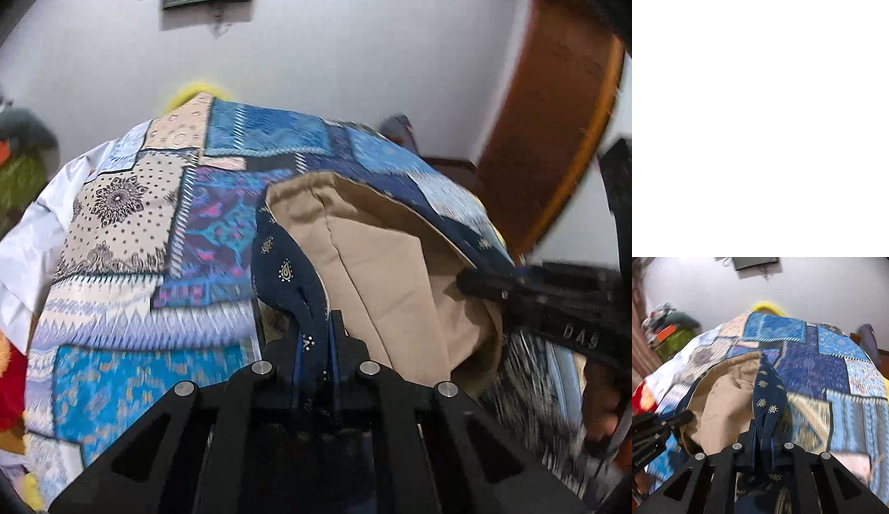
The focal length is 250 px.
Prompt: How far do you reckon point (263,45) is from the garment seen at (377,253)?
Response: Roughly 1.239 m.

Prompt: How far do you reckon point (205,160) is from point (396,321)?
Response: Roughly 0.427 m.

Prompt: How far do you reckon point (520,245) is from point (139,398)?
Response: Roughly 1.597 m.

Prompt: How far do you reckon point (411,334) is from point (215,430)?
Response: Roughly 0.117 m.

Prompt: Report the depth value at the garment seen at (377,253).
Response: The depth is 0.155 m.

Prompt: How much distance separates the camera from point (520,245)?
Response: Close to 1.056 m.

